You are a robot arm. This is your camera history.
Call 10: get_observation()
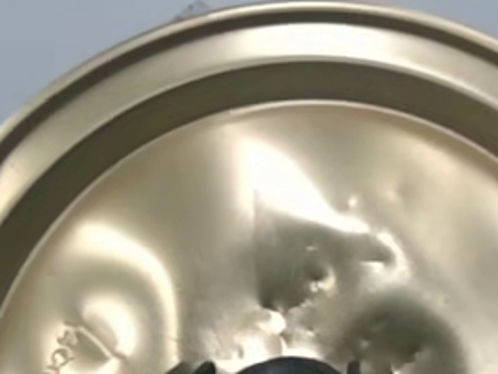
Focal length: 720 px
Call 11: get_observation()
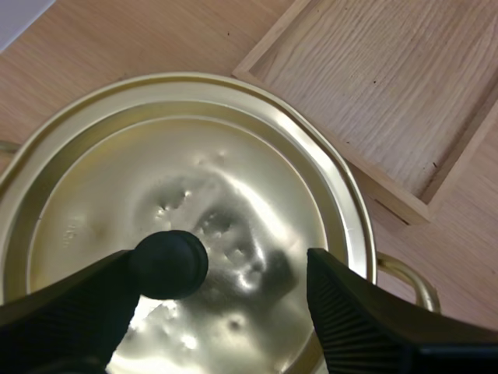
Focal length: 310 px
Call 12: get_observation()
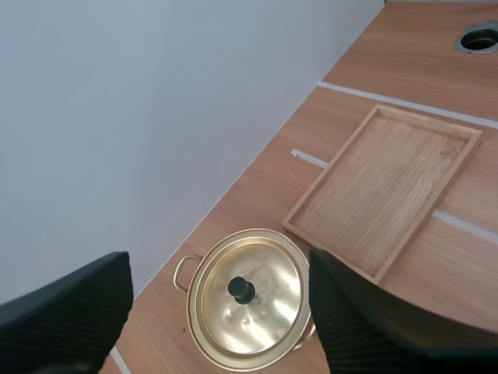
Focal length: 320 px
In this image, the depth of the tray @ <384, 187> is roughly 16.6 in.
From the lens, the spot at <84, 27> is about 11.6 in away.
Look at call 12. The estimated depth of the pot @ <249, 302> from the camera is 13.5 in.
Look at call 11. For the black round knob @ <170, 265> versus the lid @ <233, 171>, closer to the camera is the black round knob.
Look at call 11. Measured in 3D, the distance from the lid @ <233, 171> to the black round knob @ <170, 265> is 2.0 in.
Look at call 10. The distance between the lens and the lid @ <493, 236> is 5.5 in.
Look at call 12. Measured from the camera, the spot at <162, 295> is 18.7 in away.
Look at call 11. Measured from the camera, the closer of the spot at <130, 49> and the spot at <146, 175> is the spot at <146, 175>.
